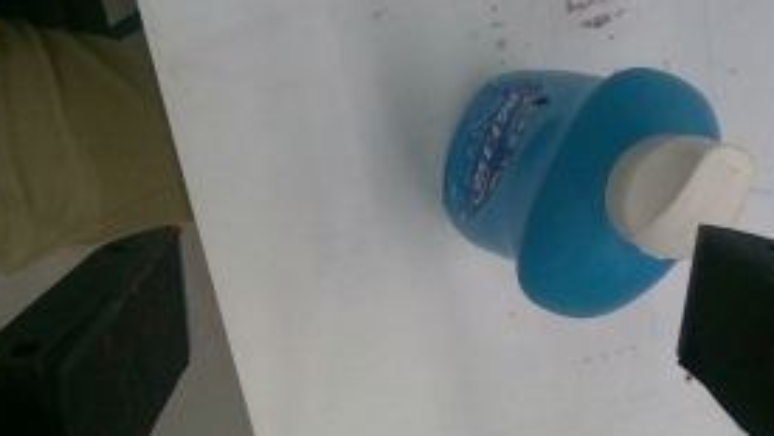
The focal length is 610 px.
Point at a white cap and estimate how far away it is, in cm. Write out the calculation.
Location: (682, 178)
Edges: (651, 255), (697, 140)
Size in the image = sqrt((697 - 651)^2 + (255 - 140)^2) = 124 px
Physical size ≈ 3.1 cm
Distance from the camera = focal length * physical size / size in the image = 610 * 3.1 / 124 = 15.2 cm
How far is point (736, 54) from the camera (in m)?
0.342
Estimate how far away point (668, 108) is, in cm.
17.5
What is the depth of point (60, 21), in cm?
48.9
